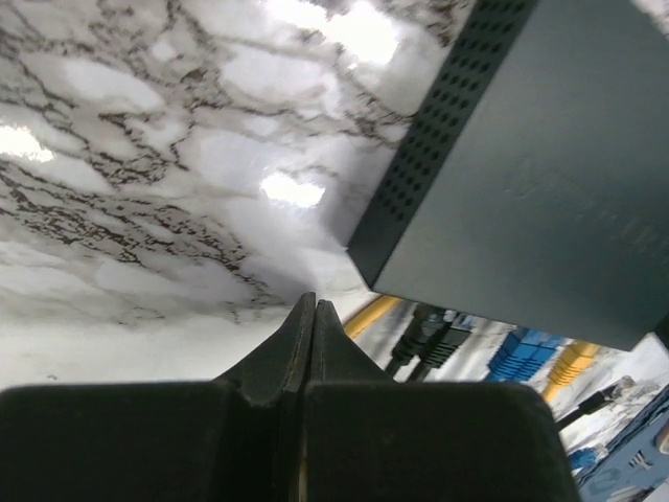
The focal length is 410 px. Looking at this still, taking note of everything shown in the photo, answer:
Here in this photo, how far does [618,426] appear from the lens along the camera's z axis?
1.366 ft

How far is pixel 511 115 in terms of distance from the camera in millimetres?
109

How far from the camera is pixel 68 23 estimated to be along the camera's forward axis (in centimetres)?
8.5

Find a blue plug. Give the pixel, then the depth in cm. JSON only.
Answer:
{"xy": [523, 356], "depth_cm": 18.8}

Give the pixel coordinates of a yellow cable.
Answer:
(371, 312)

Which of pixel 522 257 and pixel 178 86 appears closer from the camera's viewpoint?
pixel 178 86

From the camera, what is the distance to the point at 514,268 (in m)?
0.140

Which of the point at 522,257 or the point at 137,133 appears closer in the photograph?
the point at 137,133

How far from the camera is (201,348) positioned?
147 millimetres

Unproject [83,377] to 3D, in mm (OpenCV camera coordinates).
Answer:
(-84, 40, 134)

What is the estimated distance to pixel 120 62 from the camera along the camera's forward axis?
92 mm

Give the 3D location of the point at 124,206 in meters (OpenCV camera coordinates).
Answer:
(-0.057, -0.013, 0.110)

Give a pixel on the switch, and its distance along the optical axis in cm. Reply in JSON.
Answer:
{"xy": [533, 178], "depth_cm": 12.3}

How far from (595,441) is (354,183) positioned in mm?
440

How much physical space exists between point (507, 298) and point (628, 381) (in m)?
0.292

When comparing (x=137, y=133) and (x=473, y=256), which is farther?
(x=473, y=256)

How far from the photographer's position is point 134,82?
0.311ft

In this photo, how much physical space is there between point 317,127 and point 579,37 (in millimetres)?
71

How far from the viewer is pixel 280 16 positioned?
0.324 feet

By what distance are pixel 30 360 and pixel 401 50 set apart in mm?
144
